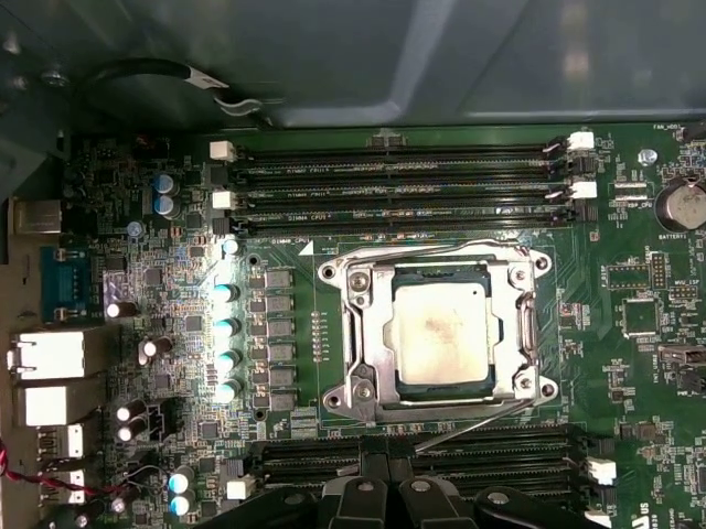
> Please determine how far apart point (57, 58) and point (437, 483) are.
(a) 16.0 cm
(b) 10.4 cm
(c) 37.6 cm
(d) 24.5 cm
a
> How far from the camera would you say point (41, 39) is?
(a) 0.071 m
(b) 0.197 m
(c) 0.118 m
c
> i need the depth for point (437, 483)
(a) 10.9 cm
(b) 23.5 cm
a
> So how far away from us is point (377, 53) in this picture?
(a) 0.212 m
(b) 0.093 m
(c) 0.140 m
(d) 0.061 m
c
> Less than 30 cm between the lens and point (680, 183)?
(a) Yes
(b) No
a
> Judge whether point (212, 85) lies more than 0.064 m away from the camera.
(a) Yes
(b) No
a
